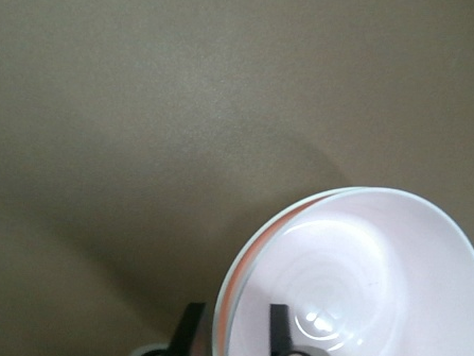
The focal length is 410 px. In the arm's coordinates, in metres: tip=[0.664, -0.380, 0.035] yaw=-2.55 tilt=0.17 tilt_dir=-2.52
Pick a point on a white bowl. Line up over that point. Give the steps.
White bowl: at (226, 321)
Spot straight below the gripper: (237, 328)
Gap right in the picture: about -0.004 m
Gap up in the picture: about 0.004 m
Picture right, in the arm's axes = (cos(yaw), sin(yaw)) = (cos(-2.55), sin(-2.55)) = (-0.830, -0.558)
Picture up, in the arm's axes = (-sin(yaw), cos(yaw)) = (0.558, -0.830)
Move = gap right * picture right + gap up * picture up = -0.004 * (-0.830, -0.558) + 0.004 * (0.558, -0.830) = (0.006, -0.001) m
New position = tip + move = (0.664, -0.380) + (0.006, -0.001) = (0.670, -0.381) m
Distance to move = sqrt(0.006^2 + (-0.001)^2) = 0.006 m
Already lined up (within 0.02 m)? 0.006 < 0.02, so yes
